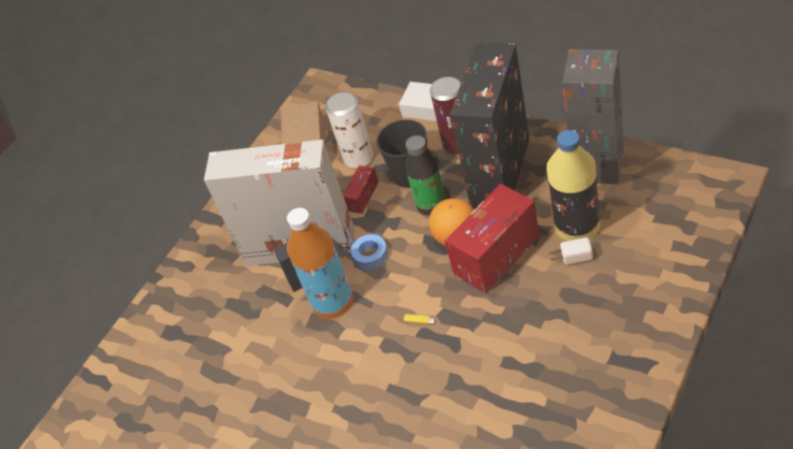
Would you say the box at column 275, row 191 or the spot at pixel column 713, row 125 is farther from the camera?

The spot at pixel column 713, row 125

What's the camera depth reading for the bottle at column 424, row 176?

Roughly 1.64 m

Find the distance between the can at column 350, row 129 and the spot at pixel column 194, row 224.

Roughly 0.31 m

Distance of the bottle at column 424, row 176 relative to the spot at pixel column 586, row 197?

Roughly 0.25 m

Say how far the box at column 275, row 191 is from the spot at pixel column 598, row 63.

Roughly 0.51 m

